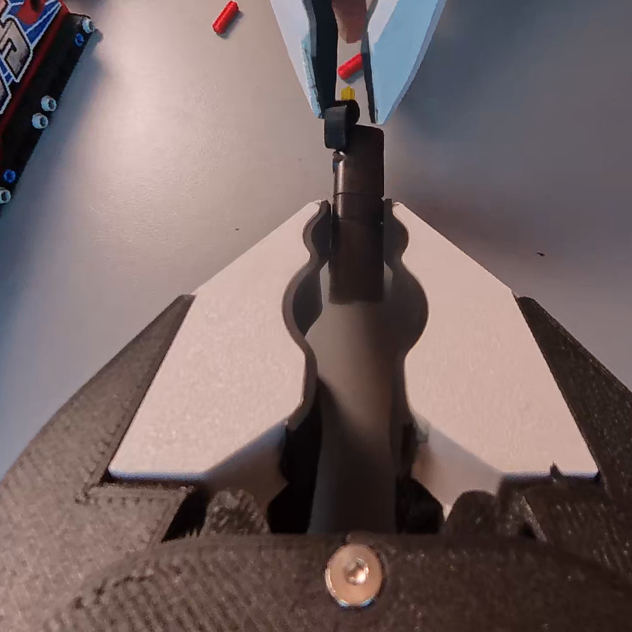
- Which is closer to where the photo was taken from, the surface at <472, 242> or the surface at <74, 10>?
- The surface at <472, 242>
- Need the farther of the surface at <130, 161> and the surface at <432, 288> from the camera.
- The surface at <130, 161>
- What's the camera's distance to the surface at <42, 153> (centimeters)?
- About 18.2 centimeters
